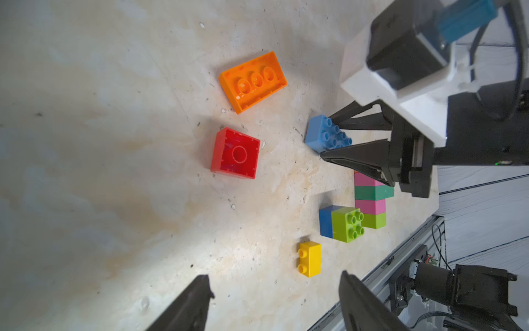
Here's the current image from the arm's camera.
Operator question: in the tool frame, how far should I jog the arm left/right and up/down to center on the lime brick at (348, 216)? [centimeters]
The sideways and vertical offset from the gripper's axis to the lime brick at (348, 216) is 8.7 centimeters to the right and 4.5 centimeters down.
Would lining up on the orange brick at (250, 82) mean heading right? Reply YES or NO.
NO.
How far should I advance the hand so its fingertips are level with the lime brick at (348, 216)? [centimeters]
Around 10.4 centimeters forward.
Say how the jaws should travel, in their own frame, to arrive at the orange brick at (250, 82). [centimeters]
Shift 1.7 centimeters to the left, 8.3 centimeters up and 11.8 centimeters forward.
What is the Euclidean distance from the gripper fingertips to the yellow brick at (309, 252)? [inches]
My estimate: 4.6 inches.
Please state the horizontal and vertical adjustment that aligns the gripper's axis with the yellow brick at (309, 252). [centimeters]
To center the yellow brick at (309, 252) on the tool axis, the gripper moves 4.2 centimeters to the right and 7.1 centimeters down.
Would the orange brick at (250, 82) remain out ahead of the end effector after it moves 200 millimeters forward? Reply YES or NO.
NO.
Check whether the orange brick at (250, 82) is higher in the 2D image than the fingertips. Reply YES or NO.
YES.
